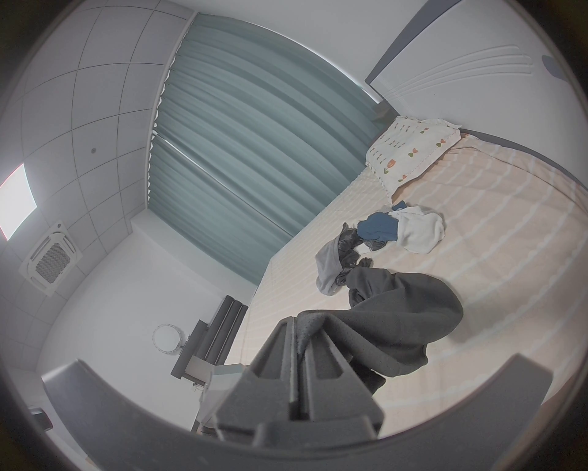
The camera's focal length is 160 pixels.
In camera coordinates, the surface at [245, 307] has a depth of 279.0 cm.
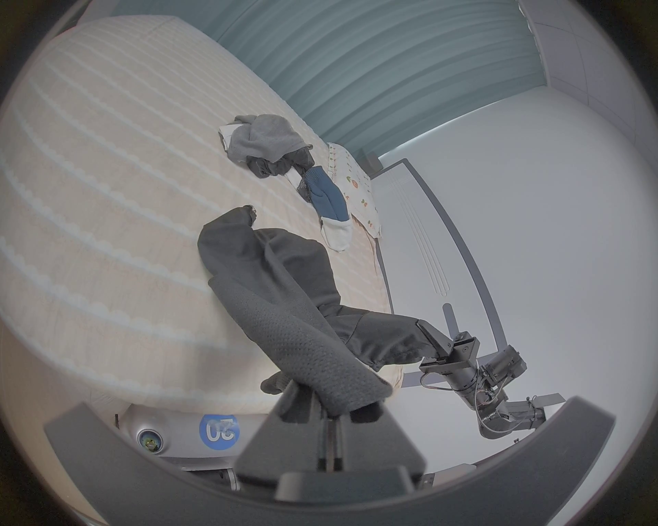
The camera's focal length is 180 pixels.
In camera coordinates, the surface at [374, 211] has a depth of 97.2 cm.
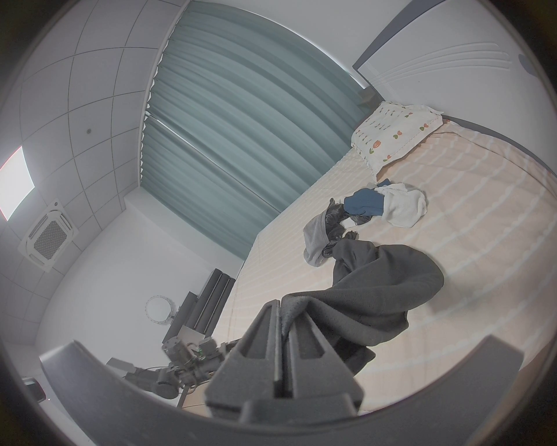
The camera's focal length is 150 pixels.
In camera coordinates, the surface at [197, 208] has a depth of 246.6 cm.
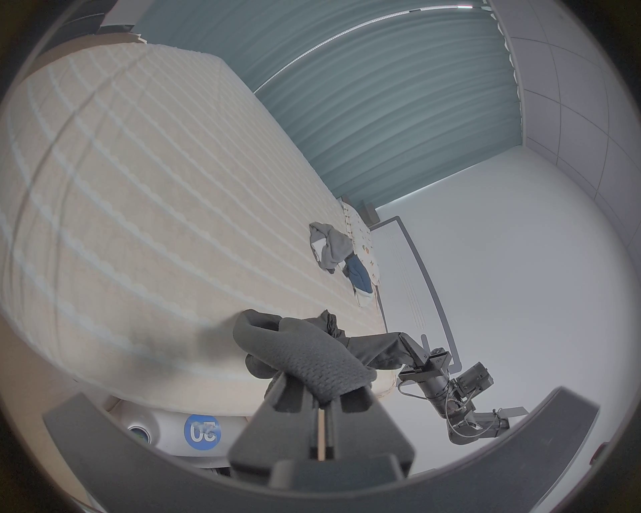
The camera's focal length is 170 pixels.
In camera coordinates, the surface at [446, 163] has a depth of 148.9 cm.
